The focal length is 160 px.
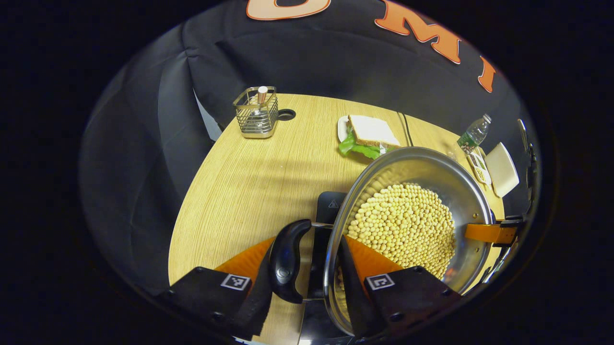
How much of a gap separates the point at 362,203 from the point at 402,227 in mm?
71

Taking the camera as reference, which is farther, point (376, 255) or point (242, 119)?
point (242, 119)

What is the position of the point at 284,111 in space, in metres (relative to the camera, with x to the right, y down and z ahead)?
(-0.067, -0.211, 0.413)

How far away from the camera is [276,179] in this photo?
0.294m

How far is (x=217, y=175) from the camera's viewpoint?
289 mm

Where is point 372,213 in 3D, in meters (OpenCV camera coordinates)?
(0.082, 0.057, 0.171)

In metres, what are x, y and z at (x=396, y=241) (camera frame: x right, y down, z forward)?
(0.114, 0.098, 0.149)

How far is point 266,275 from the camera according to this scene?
0.243 ft

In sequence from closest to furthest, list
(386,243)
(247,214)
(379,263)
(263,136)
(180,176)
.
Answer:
(379,263) < (386,243) < (247,214) < (263,136) < (180,176)

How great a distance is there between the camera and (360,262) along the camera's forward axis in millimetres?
87

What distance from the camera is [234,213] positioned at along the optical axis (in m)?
0.245

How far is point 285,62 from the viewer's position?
1.153 feet

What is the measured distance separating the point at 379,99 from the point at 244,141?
475 mm

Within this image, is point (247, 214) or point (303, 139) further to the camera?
point (303, 139)

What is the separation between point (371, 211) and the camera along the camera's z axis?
172mm

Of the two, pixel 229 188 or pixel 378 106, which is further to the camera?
pixel 378 106

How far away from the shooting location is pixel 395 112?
475mm

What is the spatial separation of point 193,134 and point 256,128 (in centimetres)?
36.9

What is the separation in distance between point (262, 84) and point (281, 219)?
51.5 centimetres

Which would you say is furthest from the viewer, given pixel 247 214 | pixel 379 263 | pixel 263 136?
pixel 263 136

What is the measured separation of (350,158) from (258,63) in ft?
1.493

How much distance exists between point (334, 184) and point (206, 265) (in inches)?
11.90

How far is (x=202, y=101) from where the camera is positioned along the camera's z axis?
448 mm
